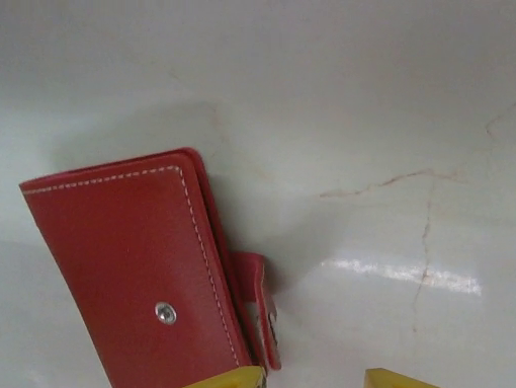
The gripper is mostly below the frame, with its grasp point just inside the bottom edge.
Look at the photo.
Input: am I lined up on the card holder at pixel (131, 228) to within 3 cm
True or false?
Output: False.
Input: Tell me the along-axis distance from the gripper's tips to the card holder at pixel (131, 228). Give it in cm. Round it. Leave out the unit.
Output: 6
